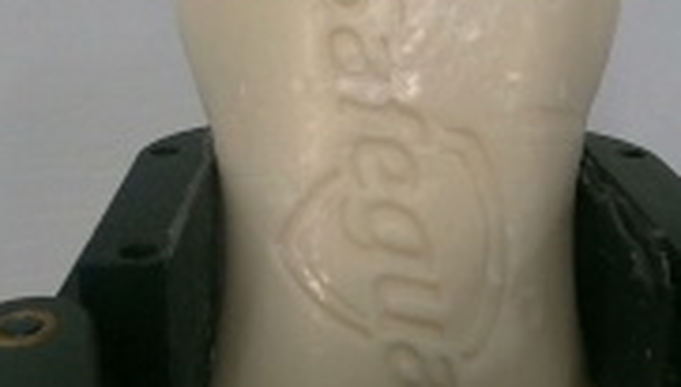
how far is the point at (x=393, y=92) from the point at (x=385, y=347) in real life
The vector from the point at (x=385, y=347) to the point at (x=393, y=92) has a length of 24 millimeters.
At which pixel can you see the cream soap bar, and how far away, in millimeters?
(x=404, y=272), 78 millimeters
